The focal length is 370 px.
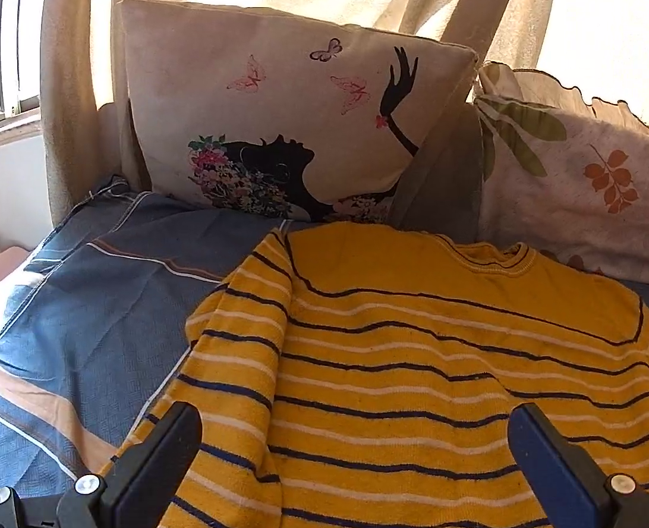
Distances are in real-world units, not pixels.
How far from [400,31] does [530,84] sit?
0.157 metres

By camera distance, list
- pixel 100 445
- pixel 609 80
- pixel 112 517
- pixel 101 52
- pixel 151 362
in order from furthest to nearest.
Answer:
1. pixel 101 52
2. pixel 609 80
3. pixel 151 362
4. pixel 100 445
5. pixel 112 517

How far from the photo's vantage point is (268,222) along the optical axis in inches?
17.53

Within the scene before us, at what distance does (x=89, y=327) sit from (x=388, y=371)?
0.275 metres

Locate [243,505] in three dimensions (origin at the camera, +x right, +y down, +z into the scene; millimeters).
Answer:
(-45, 124, 157)

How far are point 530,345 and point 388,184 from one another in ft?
0.781

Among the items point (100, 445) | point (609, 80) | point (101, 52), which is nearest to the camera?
point (100, 445)

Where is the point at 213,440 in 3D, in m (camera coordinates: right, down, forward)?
(-0.068, 0.102, 0.191)

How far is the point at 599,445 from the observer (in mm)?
187

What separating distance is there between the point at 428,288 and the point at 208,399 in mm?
222

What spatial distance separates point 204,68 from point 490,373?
1.260ft

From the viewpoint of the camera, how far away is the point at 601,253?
0.384 m

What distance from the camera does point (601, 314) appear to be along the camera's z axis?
1.007 ft

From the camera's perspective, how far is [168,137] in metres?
0.382

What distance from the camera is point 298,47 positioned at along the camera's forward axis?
302 millimetres

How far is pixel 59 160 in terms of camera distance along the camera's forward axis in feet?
1.407

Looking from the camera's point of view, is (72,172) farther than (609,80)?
Yes

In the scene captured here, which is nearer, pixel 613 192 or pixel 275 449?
pixel 275 449

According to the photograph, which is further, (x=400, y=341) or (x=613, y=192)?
(x=613, y=192)

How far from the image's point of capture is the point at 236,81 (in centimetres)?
32.3

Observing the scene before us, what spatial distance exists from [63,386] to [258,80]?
321 millimetres

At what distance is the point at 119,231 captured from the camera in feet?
1.330

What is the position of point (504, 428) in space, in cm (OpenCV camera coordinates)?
(11.7, 10.6, 20.0)
